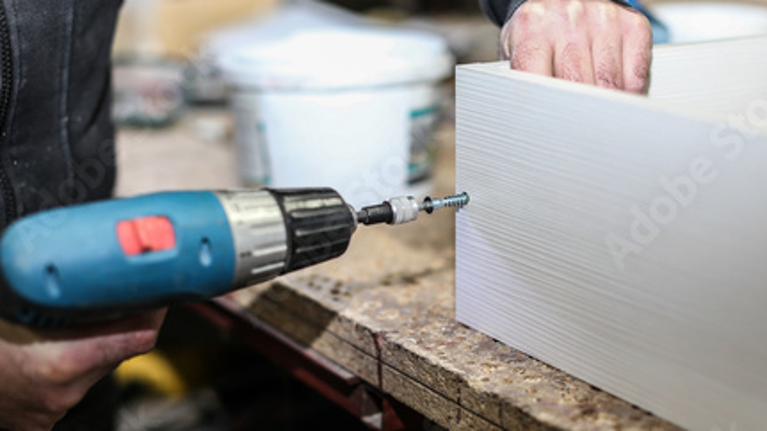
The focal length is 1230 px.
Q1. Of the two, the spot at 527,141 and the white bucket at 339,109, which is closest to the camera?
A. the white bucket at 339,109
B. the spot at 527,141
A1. B

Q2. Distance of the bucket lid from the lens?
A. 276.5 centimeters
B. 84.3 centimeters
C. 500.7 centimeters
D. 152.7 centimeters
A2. D

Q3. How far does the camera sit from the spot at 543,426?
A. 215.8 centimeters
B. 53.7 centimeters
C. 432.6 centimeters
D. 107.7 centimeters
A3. D

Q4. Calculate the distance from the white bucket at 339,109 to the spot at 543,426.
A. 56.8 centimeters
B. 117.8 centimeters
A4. A

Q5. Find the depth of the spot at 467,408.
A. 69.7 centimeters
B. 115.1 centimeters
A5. B

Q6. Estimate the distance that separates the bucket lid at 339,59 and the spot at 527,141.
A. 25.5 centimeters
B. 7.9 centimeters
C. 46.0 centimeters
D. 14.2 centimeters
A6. C

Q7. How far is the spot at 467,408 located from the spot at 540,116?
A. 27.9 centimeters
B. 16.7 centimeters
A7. A

